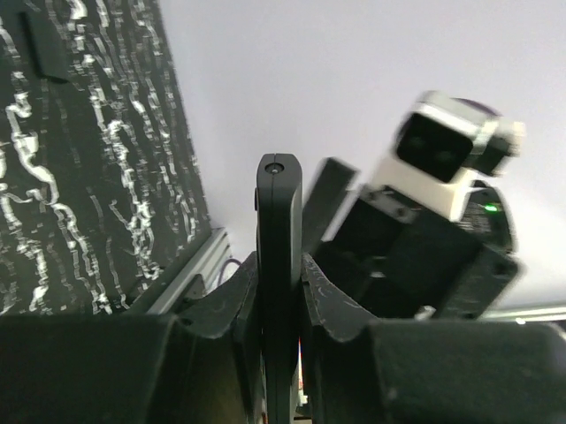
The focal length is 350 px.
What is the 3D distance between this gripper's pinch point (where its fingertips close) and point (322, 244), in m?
0.080

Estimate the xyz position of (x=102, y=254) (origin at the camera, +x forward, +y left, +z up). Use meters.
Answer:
(0.374, 0.199, -0.043)

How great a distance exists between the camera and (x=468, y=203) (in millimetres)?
260

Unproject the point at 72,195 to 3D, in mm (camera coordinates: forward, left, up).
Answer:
(341, 212, 20)

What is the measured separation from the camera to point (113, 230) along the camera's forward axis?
39.9 centimetres

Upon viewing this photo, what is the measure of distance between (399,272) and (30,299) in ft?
0.945

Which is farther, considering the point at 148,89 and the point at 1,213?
the point at 148,89

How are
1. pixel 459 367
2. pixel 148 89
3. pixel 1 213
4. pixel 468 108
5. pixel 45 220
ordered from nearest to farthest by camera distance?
pixel 459 367 < pixel 468 108 < pixel 1 213 < pixel 45 220 < pixel 148 89

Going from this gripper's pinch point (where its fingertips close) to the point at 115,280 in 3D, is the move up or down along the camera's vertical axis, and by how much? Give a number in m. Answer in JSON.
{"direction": "down", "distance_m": 0.055}

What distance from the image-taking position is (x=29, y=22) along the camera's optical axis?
31.7cm

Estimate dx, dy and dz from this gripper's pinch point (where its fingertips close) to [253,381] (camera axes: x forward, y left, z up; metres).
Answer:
(-0.056, 0.007, -0.026)

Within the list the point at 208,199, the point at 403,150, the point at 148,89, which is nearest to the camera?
the point at 403,150

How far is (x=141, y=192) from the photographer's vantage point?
1.538 ft

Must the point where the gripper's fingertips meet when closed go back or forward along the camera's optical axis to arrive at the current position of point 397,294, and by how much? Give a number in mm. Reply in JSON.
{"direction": "forward", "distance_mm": 61}

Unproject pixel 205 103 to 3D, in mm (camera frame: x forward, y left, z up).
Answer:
(723, 165, 235)

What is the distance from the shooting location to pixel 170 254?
0.530m

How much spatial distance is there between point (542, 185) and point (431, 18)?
412mm

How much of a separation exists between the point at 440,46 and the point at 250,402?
74.5 cm

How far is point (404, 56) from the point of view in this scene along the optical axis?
0.667 meters

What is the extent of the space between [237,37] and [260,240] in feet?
2.281

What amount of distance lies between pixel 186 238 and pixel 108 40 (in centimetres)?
31.5

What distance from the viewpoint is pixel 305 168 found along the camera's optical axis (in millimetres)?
753

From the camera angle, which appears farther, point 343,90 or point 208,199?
point 208,199

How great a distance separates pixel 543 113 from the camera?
671mm

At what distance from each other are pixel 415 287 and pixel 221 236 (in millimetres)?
611

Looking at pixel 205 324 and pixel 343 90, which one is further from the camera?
pixel 343 90

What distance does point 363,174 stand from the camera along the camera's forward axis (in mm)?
747
